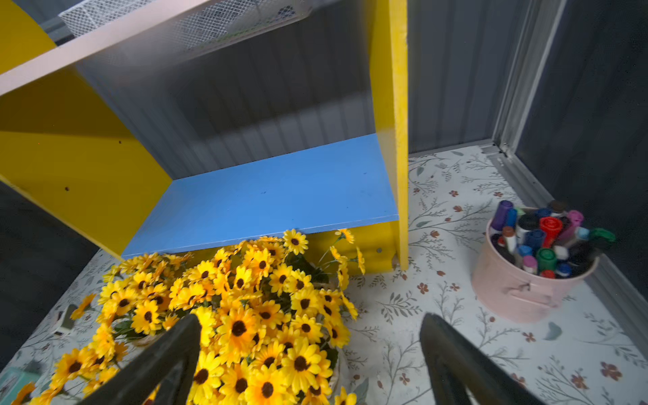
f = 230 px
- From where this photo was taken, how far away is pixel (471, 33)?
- It's about 44 centimetres away.
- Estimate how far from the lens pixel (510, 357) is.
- Somewhere near 29 centimetres.
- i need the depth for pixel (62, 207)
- I'd estimate 35 centimetres.
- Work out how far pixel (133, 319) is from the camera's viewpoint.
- It's about 30 centimetres away.
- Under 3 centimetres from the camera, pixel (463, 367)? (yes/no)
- No
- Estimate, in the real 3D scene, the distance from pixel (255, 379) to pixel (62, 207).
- They're about 39 centimetres apart.
